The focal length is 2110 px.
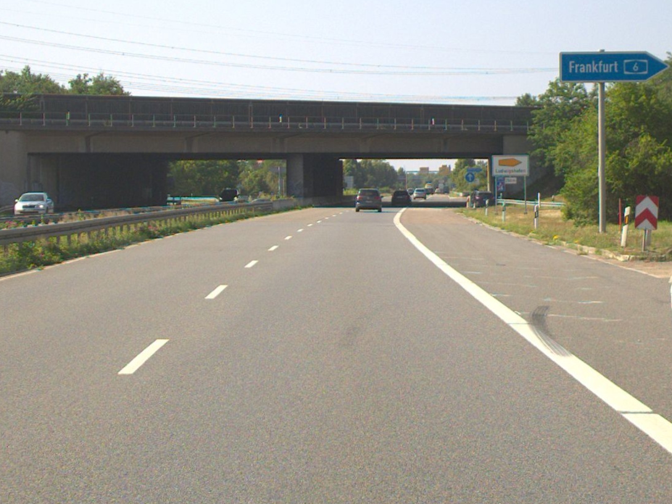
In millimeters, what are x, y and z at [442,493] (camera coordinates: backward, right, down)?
(-10510, 529, 1191)

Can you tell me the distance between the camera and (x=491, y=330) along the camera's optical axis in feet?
73.9

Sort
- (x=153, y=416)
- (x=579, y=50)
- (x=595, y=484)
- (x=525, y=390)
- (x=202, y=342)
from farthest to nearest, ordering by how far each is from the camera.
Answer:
(x=579, y=50), (x=202, y=342), (x=525, y=390), (x=153, y=416), (x=595, y=484)

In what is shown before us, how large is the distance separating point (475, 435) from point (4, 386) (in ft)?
14.5

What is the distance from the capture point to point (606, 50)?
66402 millimetres

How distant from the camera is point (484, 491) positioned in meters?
10.7

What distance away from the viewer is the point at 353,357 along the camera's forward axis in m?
18.8

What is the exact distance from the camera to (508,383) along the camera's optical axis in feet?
54.1

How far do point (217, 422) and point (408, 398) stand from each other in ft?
6.64

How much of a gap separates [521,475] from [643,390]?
4847 millimetres

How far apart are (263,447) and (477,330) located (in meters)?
10.6

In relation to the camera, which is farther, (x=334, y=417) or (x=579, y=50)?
(x=579, y=50)

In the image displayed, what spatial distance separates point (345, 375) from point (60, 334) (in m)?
5.36

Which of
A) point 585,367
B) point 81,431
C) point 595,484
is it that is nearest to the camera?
point 595,484

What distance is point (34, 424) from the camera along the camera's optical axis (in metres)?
13.4

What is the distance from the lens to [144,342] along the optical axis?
809 inches

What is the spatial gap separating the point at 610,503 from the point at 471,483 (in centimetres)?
87

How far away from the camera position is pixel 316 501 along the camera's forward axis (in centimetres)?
1028

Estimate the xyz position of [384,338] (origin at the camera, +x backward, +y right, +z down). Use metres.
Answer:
(-21.00, 0.48, 0.86)

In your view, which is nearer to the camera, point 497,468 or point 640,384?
point 497,468

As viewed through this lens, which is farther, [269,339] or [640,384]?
[269,339]

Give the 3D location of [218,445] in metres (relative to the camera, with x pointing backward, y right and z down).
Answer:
(-12.42, -0.69, 1.13)

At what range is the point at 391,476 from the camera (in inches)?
439
